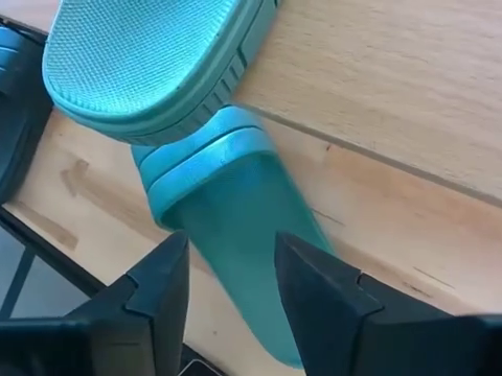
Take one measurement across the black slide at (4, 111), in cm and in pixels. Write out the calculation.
Real span: about 18.2 cm
Edges: (4, 27), (5, 200)
Span in the image = sqrt((5 - 4)^2 + (200 - 27)^2) = 173 px
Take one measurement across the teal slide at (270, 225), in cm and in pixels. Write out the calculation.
Real span: about 9.3 cm
Edges: (207, 262), (306, 205)
Span in the image = sqrt((306 - 207)^2 + (262 - 205)^2) = 114 px
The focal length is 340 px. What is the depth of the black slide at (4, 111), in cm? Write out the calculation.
Depth = focal length * real span / span in the image = 340 * 18.2 / 173 = 35.8 cm
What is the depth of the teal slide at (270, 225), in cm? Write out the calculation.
Depth = focal length * real span / span in the image = 340 * 9.3 / 114 = 27.7 cm
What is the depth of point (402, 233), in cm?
23.2
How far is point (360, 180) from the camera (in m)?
0.245
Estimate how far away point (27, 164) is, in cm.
37.5
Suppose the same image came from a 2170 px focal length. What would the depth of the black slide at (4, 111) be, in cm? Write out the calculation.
Depth = focal length * real span / span in the image = 2170 * 18.2 / 173 = 228.3 cm
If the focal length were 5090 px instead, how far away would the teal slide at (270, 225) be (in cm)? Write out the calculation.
Depth = focal length * real span / span in the image = 5090 * 9.3 / 114 = 415.2 cm
